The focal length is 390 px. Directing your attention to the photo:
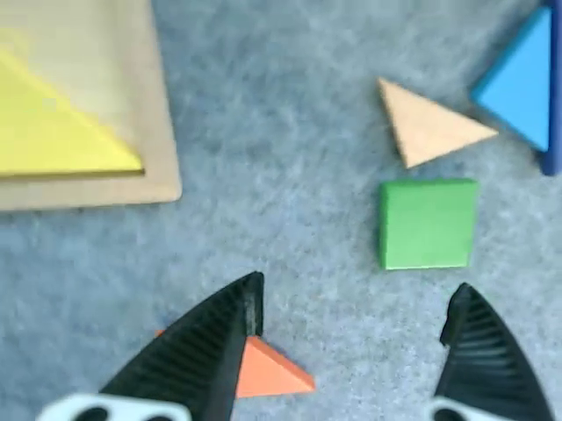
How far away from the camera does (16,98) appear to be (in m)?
0.14

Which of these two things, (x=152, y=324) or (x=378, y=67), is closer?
(x=378, y=67)

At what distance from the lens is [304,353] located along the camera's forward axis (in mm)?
181

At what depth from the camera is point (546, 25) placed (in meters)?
0.13

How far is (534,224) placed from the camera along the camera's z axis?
0.16m

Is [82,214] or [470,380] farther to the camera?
[82,214]

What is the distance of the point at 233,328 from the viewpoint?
0.332 feet

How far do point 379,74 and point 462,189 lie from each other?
0.171 ft

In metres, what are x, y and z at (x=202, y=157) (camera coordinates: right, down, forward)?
(-0.034, -0.021, 0.152)

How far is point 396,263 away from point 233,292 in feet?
0.24

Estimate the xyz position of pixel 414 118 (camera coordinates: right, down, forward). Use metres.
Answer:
(0.043, -0.032, 0.139)

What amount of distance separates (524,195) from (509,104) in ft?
0.13

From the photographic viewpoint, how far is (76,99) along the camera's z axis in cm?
14.3

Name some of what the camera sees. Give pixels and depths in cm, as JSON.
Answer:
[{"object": "green square", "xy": [428, 222], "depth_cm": 15.1}, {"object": "blue triangle", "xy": [525, 82], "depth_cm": 13.5}, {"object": "tan triangle", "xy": [428, 131], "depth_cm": 14.0}]

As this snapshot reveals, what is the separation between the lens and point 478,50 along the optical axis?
0.459ft

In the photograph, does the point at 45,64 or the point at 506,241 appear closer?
the point at 45,64

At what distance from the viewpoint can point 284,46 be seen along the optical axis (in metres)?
0.14
